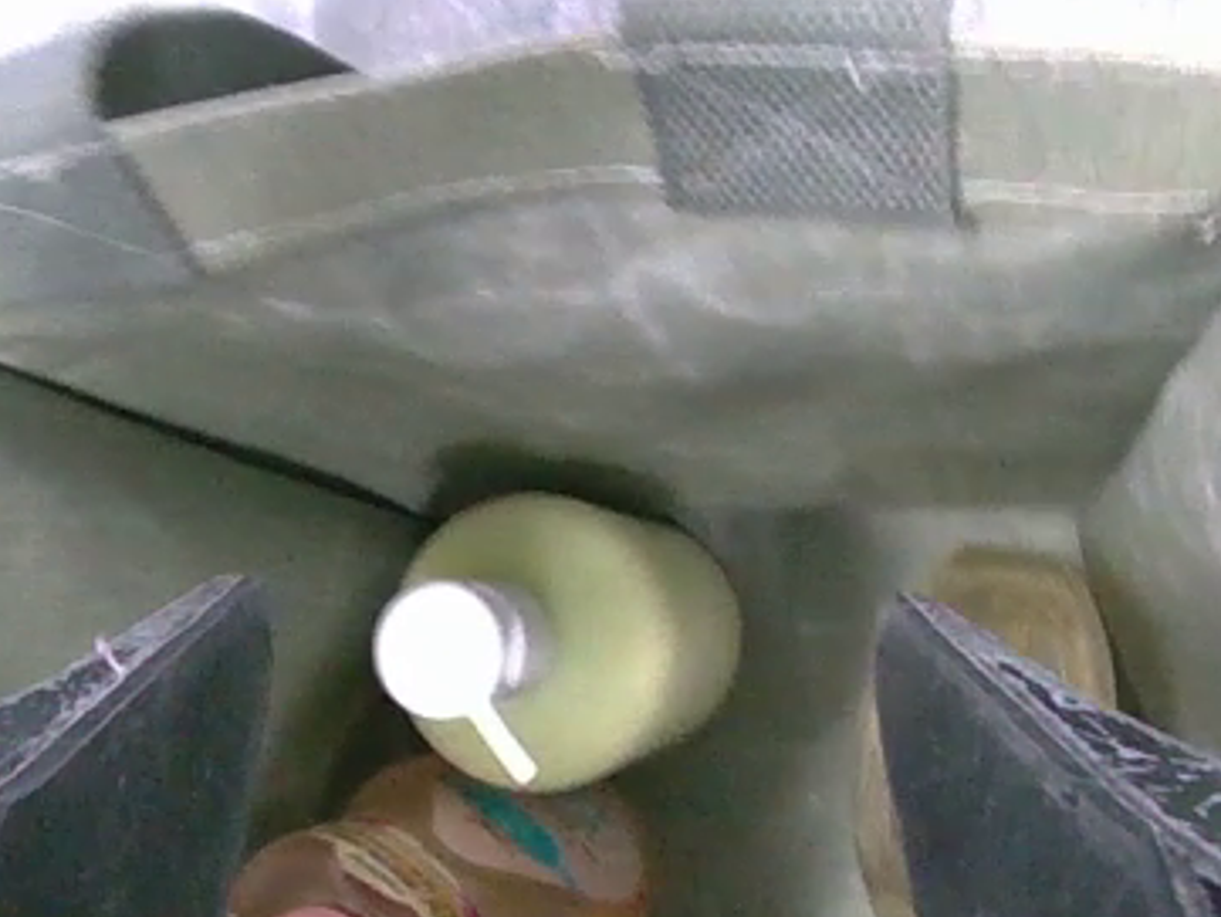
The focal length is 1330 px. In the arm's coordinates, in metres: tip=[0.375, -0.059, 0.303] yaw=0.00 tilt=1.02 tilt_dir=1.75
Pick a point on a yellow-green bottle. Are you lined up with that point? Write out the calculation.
Yellow-green bottle: at (559, 634)
Where the gripper would land, going straight down: (864, 613)
Error right in the picture ≈ -0.061 m
Error up in the picture ≈ -0.005 m
Picture right, in the arm's axes = (cos(yaw), sin(yaw)) = (cos(0.00), sin(0.00)) = (1.000, 0.000)
Picture up, in the arm's axes = (-sin(yaw), cos(yaw)) = (0.000, 1.000)
Move = error right × picture right + error up × picture up = -0.061 × (1.000, 0.000) + (-0.005) × (0.000, 1.000) = (-0.061, -0.005) m
New position = tip + move = (0.375, -0.059) + (-0.061, -0.005) = (0.314, -0.064) m
Distance to move = √((-0.061)² + (-0.005)²) = 0.061 m
Lined up (within 0.02 m)? 0.061 ≥ 0.02, so no
